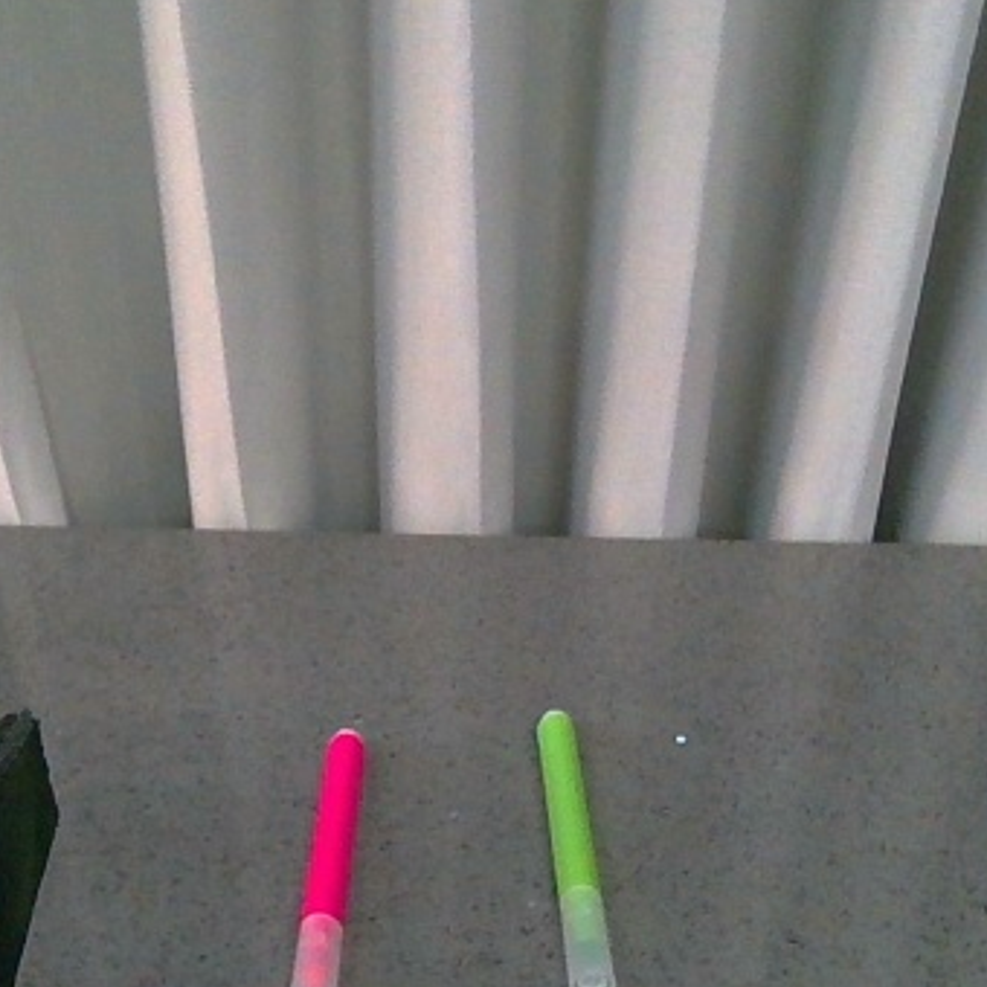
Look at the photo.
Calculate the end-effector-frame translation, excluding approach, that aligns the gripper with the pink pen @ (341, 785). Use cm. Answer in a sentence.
To point right at the pink pen @ (341, 785), I need to shift 3.7 centimetres left and 26.1 centimetres down.
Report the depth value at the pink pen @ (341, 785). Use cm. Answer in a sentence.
The distance from the camera to the pink pen @ (341, 785) comes out to 46.0 centimetres.
